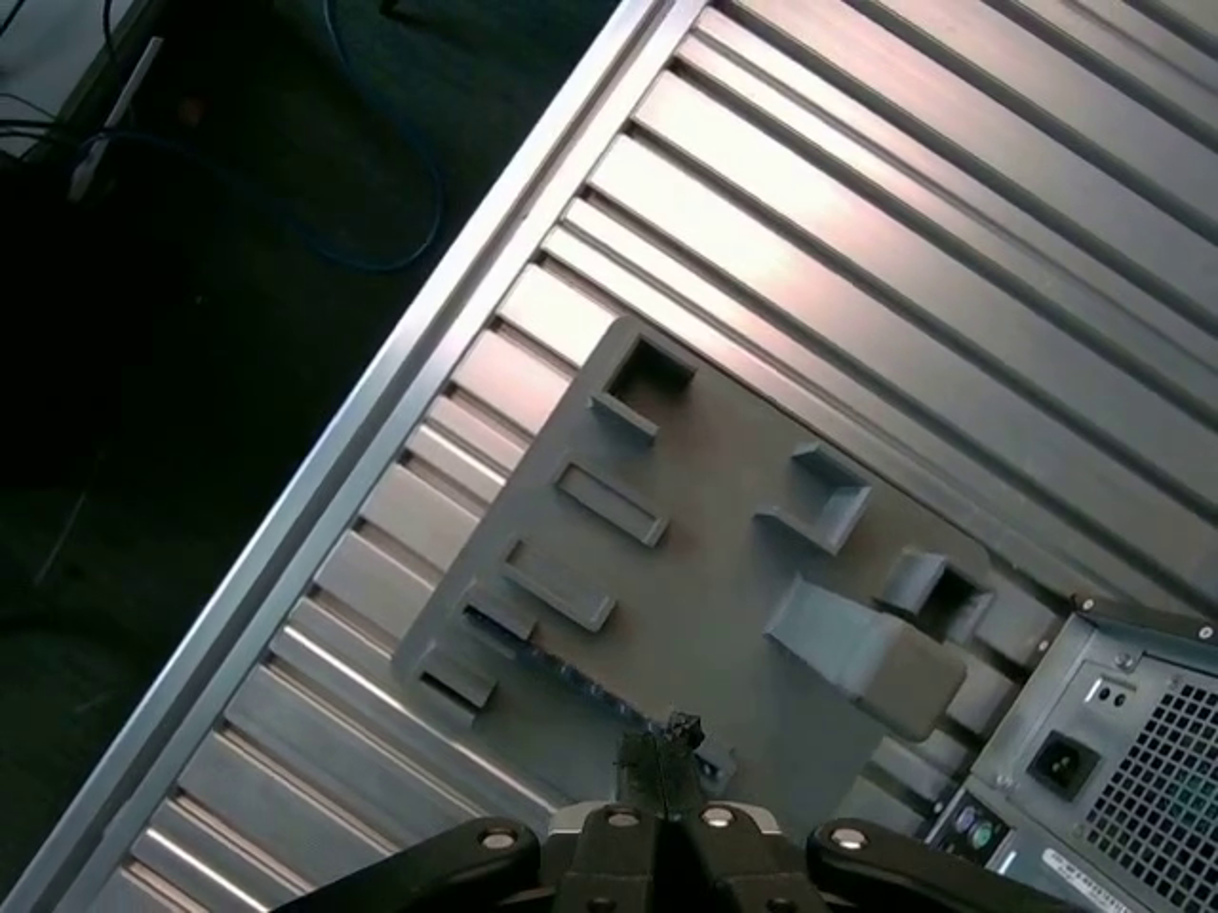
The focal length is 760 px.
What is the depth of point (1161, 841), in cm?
26.6
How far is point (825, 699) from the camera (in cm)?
36.0
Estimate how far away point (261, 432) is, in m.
1.187
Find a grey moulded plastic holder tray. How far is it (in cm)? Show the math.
Location: (615, 594)
Endpoints: (499, 496), (876, 743)
Size in pixels = √((876 − 499)² + (743 − 496)²) = 451 px
Physical size ≈ 21.7 cm
Depth = focal length × physical size / size in pixels = 760 × 21.7 / 451 = 36.6 cm
